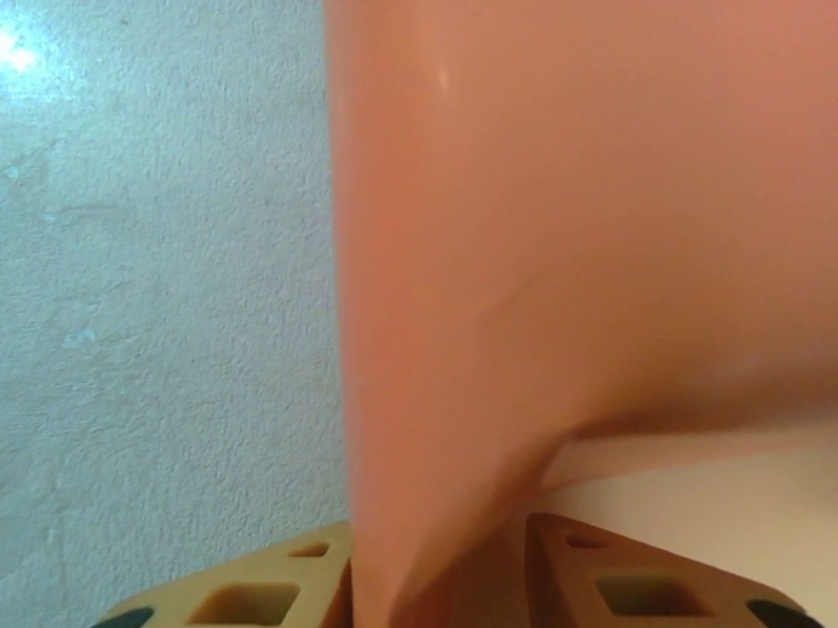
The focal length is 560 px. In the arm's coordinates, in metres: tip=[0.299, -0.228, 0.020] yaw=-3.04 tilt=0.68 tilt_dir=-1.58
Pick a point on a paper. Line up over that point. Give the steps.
Paper: pixel (588, 214)
Where the gripper would land: (443, 540)
Gap right in the image ≈ 0.027 m
Gap up in the image ≈ 0.060 m
Image right, in the arm's axes = (cos(yaw), sin(yaw)) = (cos(-3.04), sin(-3.04)) = (-0.995, -0.101)
Image up, in the arm's axes = (-sin(yaw), cos(yaw)) = (0.101, -0.995)
Move = gap right * image right + gap up * image up = 0.027 * (-0.995, -0.101) + 0.060 * (0.101, -0.995) = (-0.021, -0.062) m
Target = tip + move = (0.299, -0.228) + (-0.021, -0.062) = (0.278, -0.290) m
Distance to move = sqrt((-0.021)^2 + (-0.062)^2) = 0.065 m
Lined up before the move (within 0.02 m)? 0.065 >= 0.02, so no
